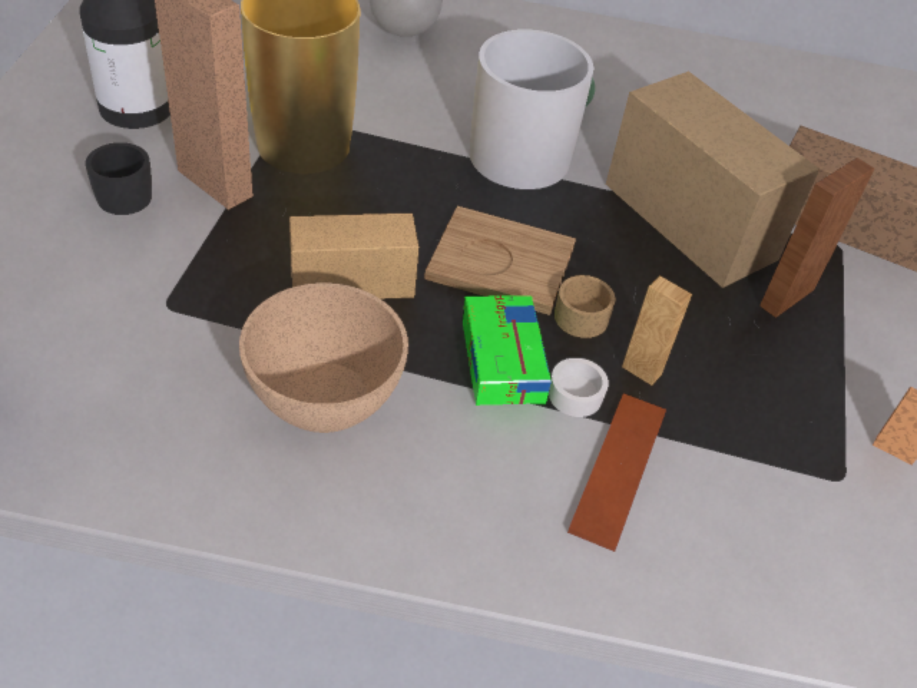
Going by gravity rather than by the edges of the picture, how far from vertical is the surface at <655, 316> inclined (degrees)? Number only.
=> 0
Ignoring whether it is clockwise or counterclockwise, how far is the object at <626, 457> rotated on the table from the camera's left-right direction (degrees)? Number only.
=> 67
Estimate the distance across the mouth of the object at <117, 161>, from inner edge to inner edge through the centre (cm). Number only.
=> 3.7
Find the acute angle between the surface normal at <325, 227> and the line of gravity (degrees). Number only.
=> 0
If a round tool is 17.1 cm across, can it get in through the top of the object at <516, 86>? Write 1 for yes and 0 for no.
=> 0
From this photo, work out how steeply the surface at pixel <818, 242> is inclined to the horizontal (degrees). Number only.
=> 89
